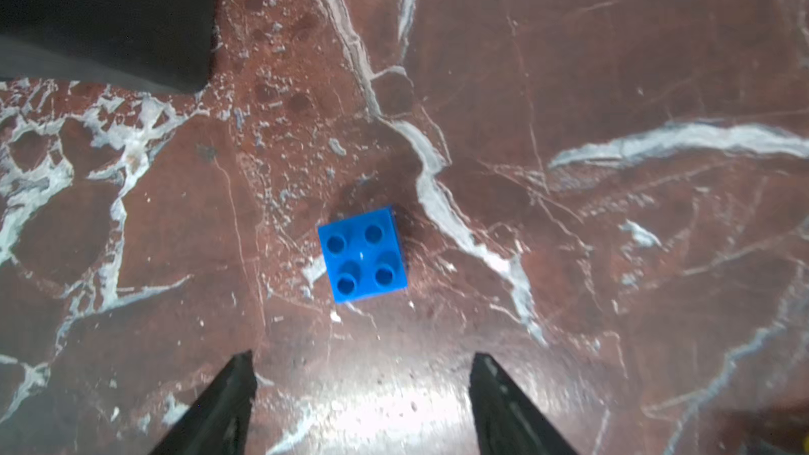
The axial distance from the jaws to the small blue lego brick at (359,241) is 5.4 cm.
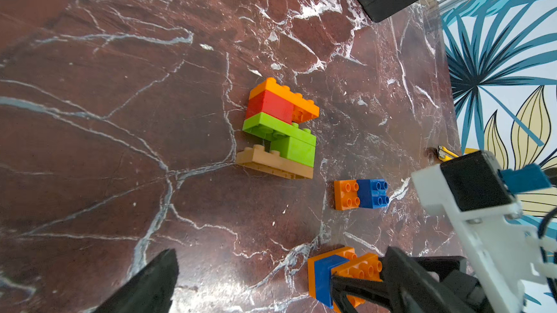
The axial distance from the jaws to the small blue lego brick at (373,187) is 13.9 cm.
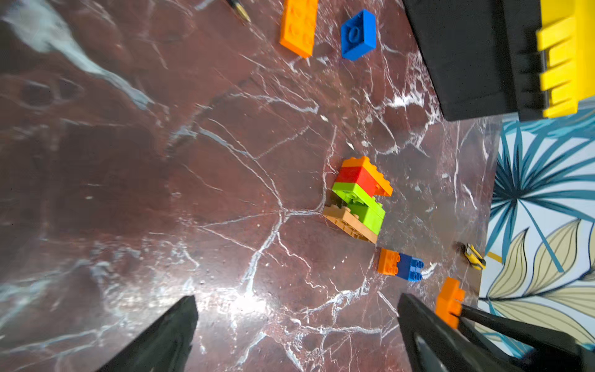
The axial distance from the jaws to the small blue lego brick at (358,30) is 20.5 cm.
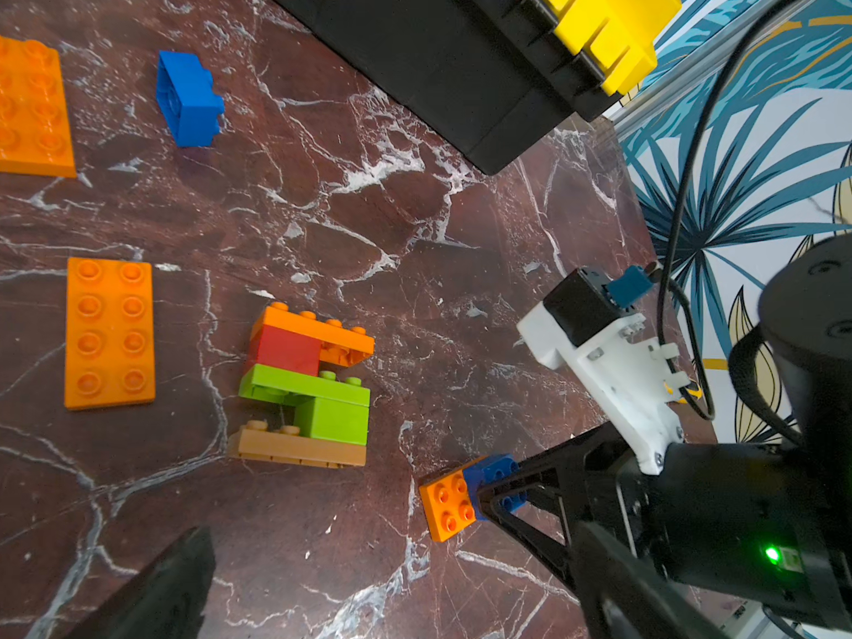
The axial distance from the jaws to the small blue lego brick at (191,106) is 16.7 cm.
